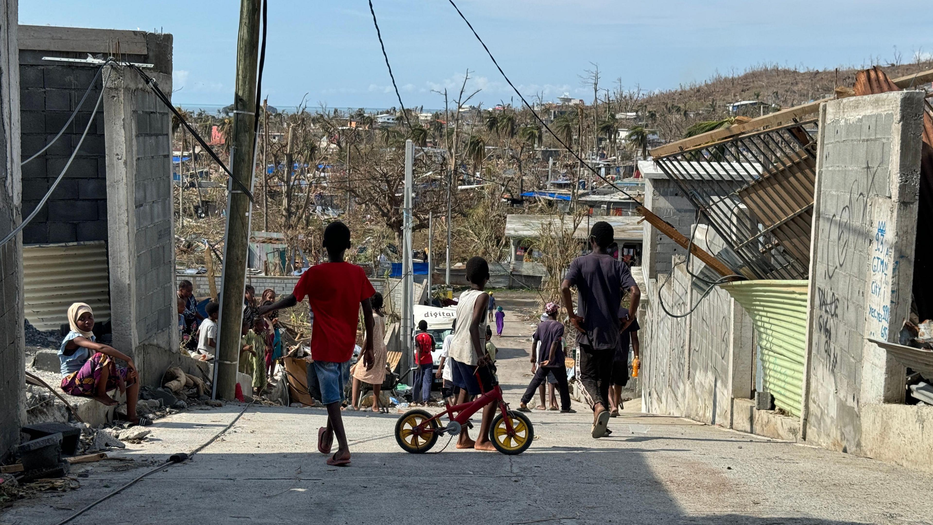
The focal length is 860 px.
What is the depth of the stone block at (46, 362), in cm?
800.8
